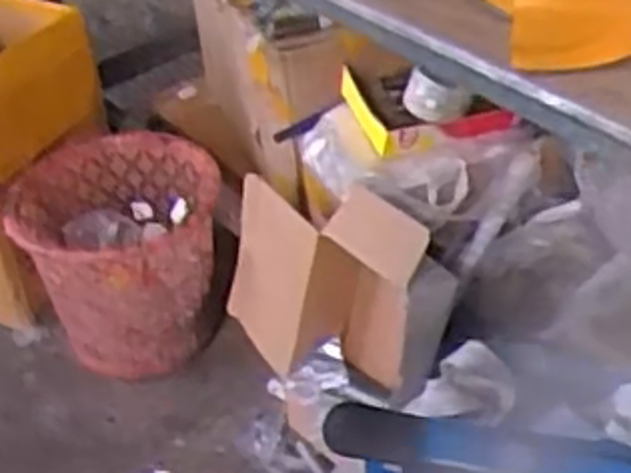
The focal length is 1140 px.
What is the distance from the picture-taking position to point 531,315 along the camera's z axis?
1.310m

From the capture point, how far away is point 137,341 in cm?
151.0

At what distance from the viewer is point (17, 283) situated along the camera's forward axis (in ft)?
5.441

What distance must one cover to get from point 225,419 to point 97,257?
28.6 cm

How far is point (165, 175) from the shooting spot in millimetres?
1603

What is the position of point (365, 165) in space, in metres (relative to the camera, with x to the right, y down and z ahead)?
(0.060, -0.085, 1.371)

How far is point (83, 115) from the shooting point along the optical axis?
159.2cm

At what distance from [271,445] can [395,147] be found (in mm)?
415

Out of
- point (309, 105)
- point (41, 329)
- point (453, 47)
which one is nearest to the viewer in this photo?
point (453, 47)

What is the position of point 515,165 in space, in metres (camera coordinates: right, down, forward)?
(0.244, -0.087, 1.392)

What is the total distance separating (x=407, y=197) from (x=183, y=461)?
17.90 inches

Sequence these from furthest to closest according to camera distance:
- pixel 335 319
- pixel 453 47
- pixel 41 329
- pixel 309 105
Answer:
pixel 41 329
pixel 309 105
pixel 335 319
pixel 453 47

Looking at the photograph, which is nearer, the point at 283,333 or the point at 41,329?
the point at 283,333

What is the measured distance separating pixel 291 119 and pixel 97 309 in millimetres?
356

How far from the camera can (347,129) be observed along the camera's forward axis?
1.419m

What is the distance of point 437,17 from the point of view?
0.675 metres

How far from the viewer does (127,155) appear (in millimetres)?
1597

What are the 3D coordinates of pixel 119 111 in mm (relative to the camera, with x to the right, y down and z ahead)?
(-323, -206, 1871)

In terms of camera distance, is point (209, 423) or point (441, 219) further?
point (209, 423)

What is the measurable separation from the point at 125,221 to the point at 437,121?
475 millimetres

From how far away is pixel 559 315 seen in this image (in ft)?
4.196

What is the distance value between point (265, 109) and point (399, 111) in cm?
20.7
